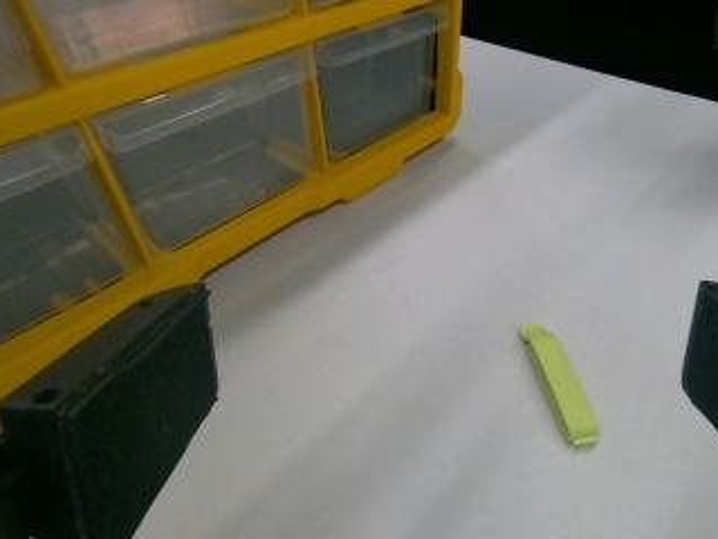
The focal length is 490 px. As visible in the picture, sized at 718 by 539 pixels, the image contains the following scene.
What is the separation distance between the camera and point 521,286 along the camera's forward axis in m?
0.265

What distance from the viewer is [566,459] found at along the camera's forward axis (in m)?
0.192

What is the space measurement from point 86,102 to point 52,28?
2.7cm

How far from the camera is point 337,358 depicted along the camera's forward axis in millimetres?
238

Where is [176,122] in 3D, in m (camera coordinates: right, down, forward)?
(-0.082, -0.066, 0.225)

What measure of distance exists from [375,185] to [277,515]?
0.222 metres

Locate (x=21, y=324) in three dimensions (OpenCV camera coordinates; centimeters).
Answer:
(-15.1, 2.5, 22.9)

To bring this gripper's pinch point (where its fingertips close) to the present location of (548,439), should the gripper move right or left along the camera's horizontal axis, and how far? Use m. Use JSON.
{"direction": "right", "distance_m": 0.061}

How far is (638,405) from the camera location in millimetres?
207

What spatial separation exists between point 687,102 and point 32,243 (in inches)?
19.97

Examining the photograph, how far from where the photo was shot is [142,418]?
2.76 inches

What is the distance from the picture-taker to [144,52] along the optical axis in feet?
0.696

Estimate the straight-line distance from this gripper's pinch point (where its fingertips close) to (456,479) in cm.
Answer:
11.1

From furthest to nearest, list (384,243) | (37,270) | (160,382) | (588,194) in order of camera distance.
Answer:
(588,194)
(384,243)
(37,270)
(160,382)

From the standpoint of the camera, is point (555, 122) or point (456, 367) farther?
point (555, 122)

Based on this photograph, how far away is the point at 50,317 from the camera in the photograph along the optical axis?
0.772 ft

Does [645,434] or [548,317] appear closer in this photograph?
[645,434]

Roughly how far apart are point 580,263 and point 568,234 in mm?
27

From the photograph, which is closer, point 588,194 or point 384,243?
point 384,243

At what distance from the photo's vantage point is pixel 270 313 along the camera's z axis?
26.2 centimetres

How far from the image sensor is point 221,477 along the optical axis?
0.198 meters

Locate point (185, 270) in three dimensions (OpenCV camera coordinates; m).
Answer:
(-0.091, 0.001, 0.264)

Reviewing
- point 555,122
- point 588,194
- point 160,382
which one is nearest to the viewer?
point 160,382

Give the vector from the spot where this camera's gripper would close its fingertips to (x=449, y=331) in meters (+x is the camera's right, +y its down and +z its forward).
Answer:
(0.028, 0.025, 0.134)

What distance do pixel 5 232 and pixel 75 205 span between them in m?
0.027

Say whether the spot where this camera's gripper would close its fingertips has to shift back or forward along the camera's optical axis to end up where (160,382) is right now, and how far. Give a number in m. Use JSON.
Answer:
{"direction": "back", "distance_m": 0.037}

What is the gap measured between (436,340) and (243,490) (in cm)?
11.0
